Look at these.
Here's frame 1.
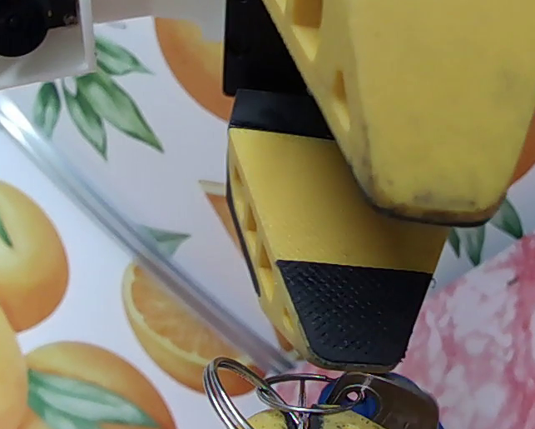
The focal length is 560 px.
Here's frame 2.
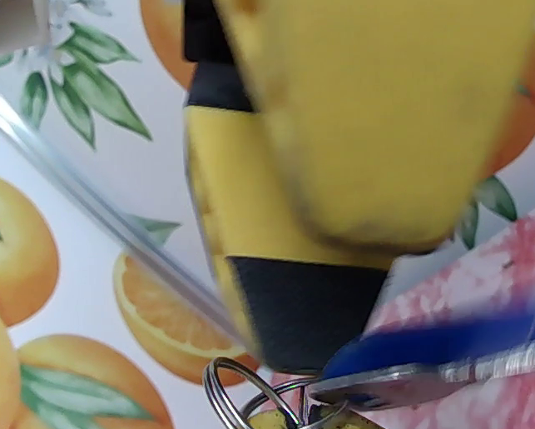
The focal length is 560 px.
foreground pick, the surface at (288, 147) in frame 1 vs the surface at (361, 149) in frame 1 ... The surface at (361, 149) in frame 1.
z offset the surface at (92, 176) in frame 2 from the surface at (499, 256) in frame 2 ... 22 centimetres.
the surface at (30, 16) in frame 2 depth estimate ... 11 centimetres.
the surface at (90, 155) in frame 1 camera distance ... 85 centimetres.
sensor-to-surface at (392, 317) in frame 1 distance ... 9 centimetres.
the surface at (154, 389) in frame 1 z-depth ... 79 centimetres.
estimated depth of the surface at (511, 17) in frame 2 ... 5 centimetres.
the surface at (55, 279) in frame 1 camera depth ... 77 centimetres.
